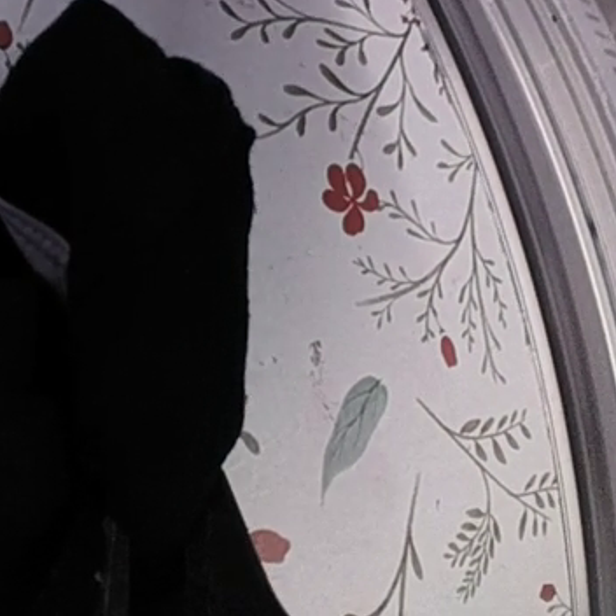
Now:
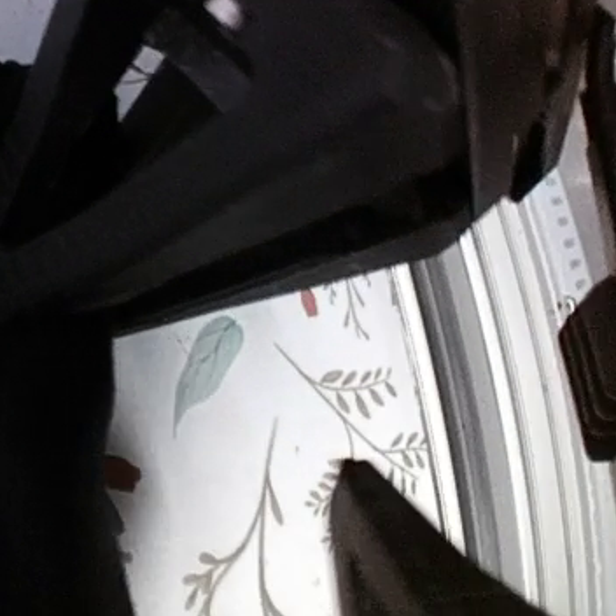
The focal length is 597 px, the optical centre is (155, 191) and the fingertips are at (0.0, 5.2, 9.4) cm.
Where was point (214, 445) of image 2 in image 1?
[359, 509]
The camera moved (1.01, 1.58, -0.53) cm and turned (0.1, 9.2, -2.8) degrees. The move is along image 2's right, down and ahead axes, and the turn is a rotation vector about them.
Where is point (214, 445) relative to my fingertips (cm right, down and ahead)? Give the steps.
Match in image 1: (359, 509)
Lens distortion: too large to triangulate
Estimated depth ~ 12.7 cm
Right of the camera ~ 1.3 cm
Down from the camera ~ 5.8 cm
From the fingertips = (right, down, depth) - fingertips = (1.3, 5.8, 12.7) - (0.0, 5.2, 9.4) = (1.3, 0.6, 3.3) cm
Would closing now pinch that exact spot? no
